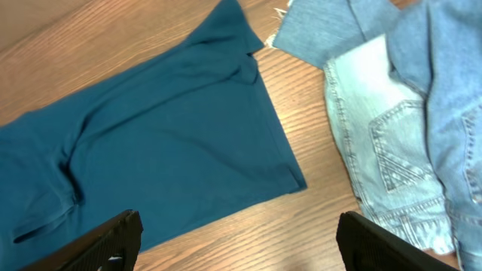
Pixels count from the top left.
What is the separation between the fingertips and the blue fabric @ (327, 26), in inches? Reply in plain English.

Right now, the blue fabric @ (327, 26) is 16.5 in from the gripper tips.

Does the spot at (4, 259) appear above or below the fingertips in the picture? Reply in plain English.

In the picture, the spot at (4, 259) is below the fingertips.

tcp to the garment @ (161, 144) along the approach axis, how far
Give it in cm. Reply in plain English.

Along the tool axis, the garment @ (161, 144) sits beyond the tool tip by 34.4 cm.

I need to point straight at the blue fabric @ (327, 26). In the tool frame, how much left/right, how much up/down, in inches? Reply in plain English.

The in-plane displacement from the gripper axis to the blue fabric @ (327, 26) amounts to 5.9 in right and 2.6 in up.

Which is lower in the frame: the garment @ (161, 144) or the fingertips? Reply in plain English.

The fingertips are lower in the frame.

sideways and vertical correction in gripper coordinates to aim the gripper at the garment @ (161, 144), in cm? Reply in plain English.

Aligning the claw with the garment @ (161, 144) in the tool frame takes 15.0 cm left and 14.0 cm down.

